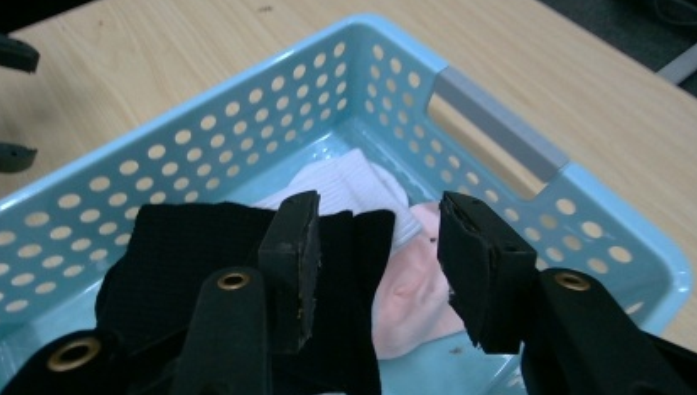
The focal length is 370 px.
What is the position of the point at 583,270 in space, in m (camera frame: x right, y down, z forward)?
(0.120, 0.037, 0.186)

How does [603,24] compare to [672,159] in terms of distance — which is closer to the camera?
[672,159]

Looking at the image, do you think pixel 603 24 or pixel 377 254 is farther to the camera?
pixel 603 24

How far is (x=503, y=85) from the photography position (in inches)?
12.04

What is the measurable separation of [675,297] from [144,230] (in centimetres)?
23.9

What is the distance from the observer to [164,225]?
191mm

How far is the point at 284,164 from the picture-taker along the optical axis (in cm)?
26.2

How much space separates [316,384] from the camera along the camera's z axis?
166mm

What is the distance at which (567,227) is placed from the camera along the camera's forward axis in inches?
7.12

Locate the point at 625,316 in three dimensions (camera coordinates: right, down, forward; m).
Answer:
(0.044, 0.019, 0.059)

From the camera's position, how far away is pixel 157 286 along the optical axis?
179 millimetres

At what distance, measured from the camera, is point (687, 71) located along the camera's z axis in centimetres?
112.6

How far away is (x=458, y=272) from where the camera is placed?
87mm

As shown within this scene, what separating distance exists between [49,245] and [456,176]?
225 millimetres

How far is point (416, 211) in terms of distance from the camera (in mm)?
237

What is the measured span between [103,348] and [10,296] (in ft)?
0.630

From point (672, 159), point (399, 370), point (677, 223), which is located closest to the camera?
point (399, 370)

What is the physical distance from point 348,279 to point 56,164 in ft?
0.784

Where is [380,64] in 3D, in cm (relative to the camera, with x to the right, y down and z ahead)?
(2.0, -8.2, 22.6)

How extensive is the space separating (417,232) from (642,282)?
0.101m

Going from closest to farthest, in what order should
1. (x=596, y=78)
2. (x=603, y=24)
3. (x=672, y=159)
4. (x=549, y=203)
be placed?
1. (x=549, y=203)
2. (x=672, y=159)
3. (x=596, y=78)
4. (x=603, y=24)

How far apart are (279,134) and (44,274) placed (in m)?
0.150

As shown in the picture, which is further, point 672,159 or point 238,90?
point 672,159
